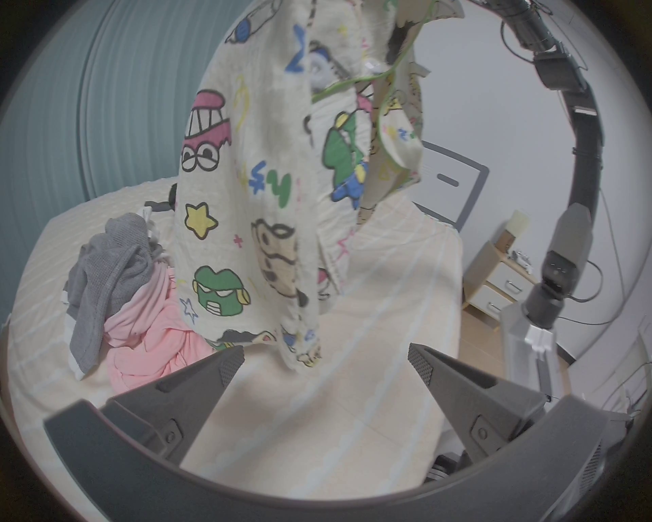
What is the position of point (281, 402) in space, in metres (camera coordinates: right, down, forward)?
(-0.053, 0.173, 0.176)

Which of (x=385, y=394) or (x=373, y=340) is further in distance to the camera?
(x=373, y=340)

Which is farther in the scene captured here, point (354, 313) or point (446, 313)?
point (446, 313)

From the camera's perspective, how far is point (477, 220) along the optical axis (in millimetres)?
921

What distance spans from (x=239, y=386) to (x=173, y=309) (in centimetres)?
14.0

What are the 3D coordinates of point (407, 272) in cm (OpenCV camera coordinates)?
(22.8, 3.0, 45.6)

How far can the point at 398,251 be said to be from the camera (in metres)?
0.533

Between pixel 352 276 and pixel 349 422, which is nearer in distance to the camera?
pixel 349 422

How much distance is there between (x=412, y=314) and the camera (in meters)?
0.336

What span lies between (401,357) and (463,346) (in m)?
0.897

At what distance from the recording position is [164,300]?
193 mm

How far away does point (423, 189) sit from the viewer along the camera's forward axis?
1.060 m

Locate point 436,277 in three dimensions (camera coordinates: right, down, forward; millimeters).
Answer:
(324, 49, 458)

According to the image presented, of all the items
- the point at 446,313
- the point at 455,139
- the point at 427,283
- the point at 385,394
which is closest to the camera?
the point at 385,394

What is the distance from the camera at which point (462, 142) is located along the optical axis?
79.2 cm

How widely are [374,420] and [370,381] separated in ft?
0.181

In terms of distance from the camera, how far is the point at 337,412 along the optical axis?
0.178 meters

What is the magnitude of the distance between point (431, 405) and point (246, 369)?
0.275 m

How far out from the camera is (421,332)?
0.303 metres

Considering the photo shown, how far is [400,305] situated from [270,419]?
12.30 inches

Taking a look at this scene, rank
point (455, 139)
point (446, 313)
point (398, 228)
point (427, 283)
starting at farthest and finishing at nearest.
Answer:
1. point (455, 139)
2. point (398, 228)
3. point (427, 283)
4. point (446, 313)

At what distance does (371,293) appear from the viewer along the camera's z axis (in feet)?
1.194

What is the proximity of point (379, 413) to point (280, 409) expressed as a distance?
0.130 meters
